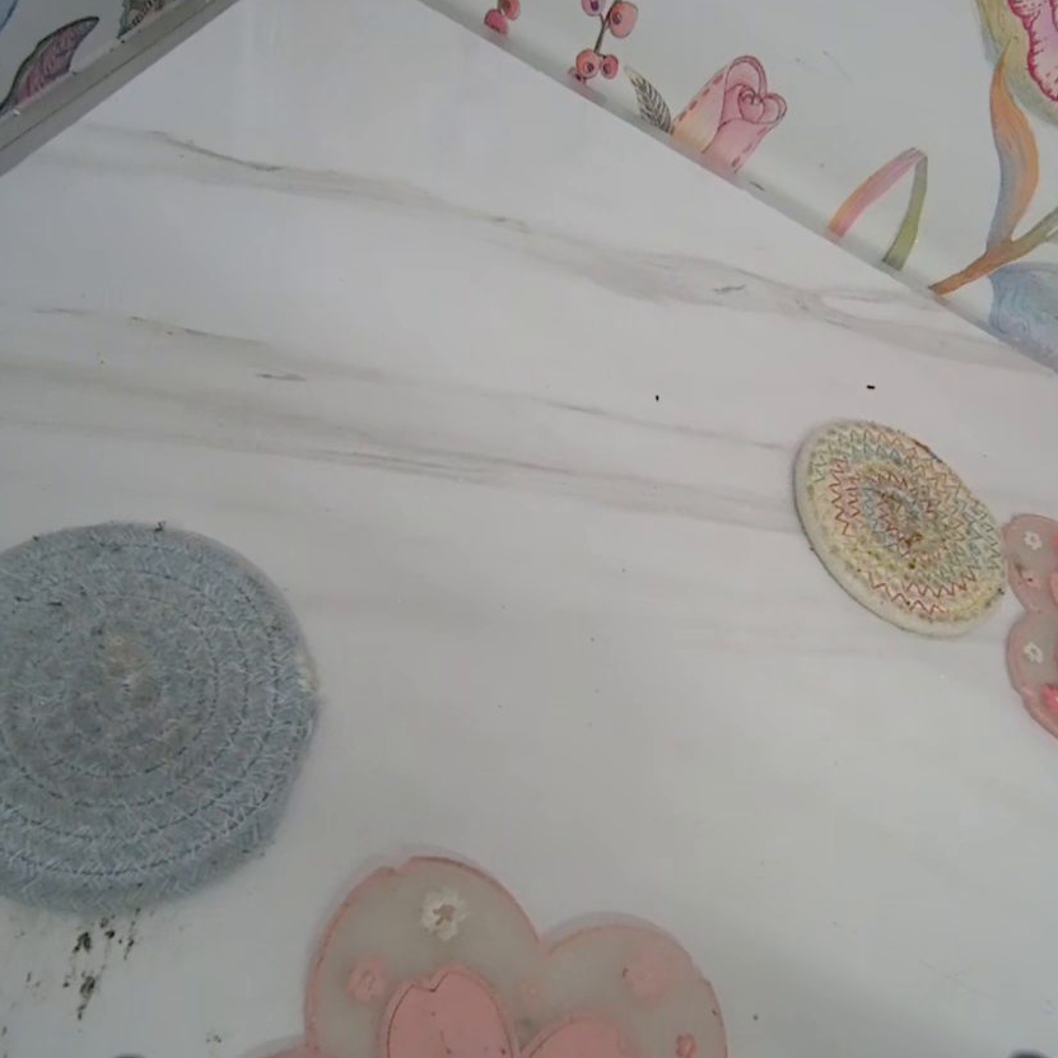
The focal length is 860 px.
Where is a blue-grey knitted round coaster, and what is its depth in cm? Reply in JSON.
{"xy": [103, 704], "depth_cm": 24.1}
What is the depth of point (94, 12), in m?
0.420
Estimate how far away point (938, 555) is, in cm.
37.9
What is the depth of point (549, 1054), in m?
0.237
